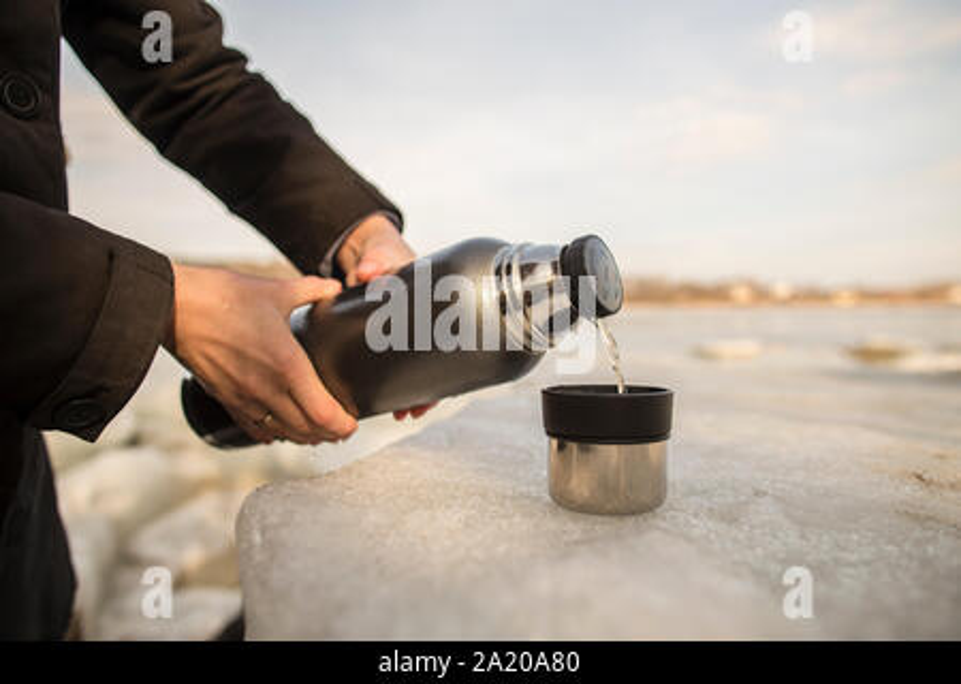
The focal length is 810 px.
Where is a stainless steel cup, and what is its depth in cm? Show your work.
Pixel: (607, 447)
Endpoints: (581, 385), (633, 511)
Apparent size = √((633 - 581)² + (511 - 385)²) = 136 px
Real size ≈ 7.7 cm
Distance from the camera = focal length × real size / apparent size = 810 × 7.7 / 136 = 45.9 cm
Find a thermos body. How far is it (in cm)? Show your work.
Pixel: (426, 364)
Endpoints: (186, 415), (613, 266)
Apparent size = √((613 - 186)² + (415 - 266)²) = 452 px
Real size ≈ 29.5 cm
Distance from the camera = focal length × real size / apparent size = 810 × 29.5 / 452 = 52.9 cm
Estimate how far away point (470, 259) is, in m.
0.531
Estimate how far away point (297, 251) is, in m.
0.729
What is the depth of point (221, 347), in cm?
50.2
